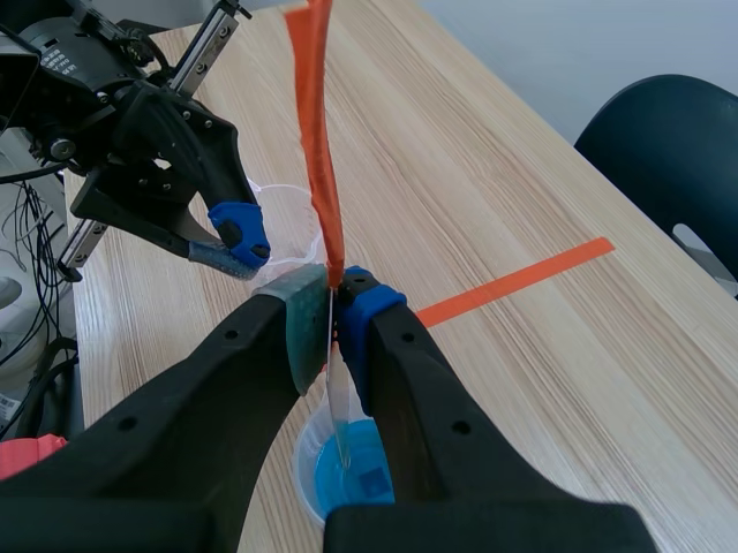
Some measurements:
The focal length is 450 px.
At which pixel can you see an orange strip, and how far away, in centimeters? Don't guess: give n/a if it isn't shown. (314,138), 9.6 cm
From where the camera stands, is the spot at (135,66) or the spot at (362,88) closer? The spot at (135,66) is closer to the camera.
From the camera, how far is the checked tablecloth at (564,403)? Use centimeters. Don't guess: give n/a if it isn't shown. n/a
